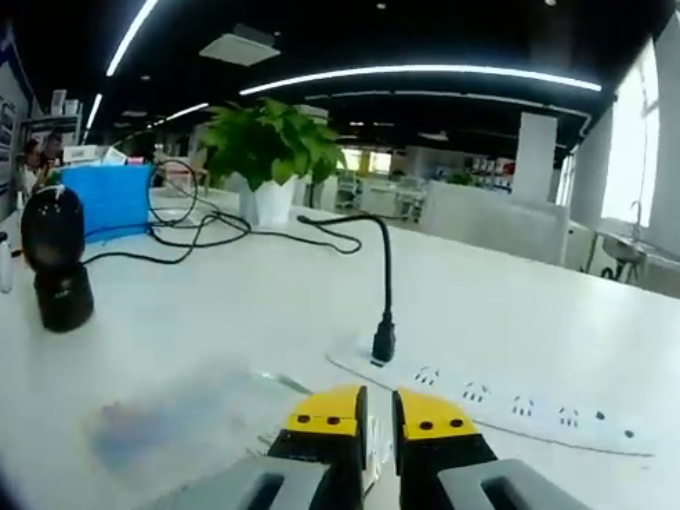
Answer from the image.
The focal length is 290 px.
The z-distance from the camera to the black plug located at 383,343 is 23.5 centimeters.
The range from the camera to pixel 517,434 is 14.6 centimeters.
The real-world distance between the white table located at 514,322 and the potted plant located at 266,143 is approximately 57.8 centimeters.
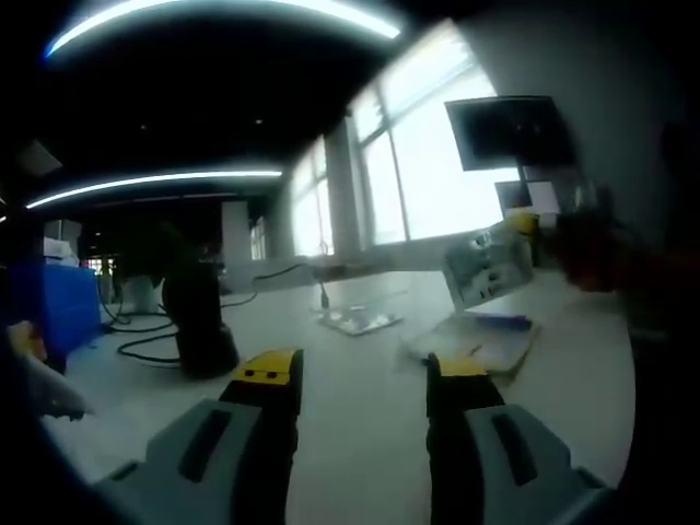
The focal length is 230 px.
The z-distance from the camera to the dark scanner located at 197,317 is 24.5 centimeters.
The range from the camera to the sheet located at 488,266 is 32.0 centimeters.
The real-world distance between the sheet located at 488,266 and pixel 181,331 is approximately 46.2 centimeters.
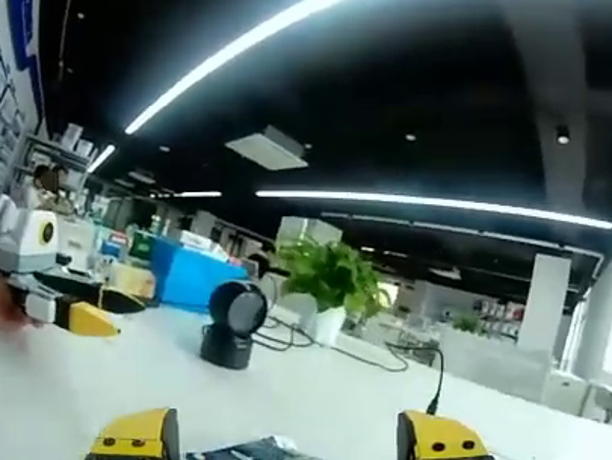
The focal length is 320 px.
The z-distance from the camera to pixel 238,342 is 45.2 centimeters.
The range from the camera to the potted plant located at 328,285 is 92.5 centimeters.
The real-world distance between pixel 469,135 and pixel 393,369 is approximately 282.6 centimeters.
